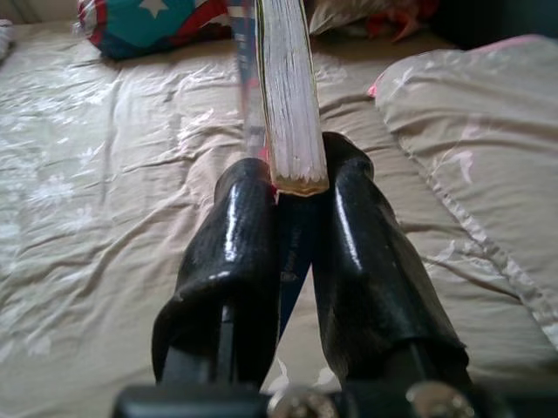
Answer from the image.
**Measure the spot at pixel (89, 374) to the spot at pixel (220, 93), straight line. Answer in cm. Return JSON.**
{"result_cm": 65.3}

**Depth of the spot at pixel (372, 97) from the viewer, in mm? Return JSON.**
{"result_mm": 787}

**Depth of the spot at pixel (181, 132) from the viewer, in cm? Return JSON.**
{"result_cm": 74.9}

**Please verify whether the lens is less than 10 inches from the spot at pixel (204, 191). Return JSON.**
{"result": false}

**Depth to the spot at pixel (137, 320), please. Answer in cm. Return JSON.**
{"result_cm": 44.6}

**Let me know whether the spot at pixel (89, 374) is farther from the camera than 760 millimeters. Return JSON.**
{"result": false}

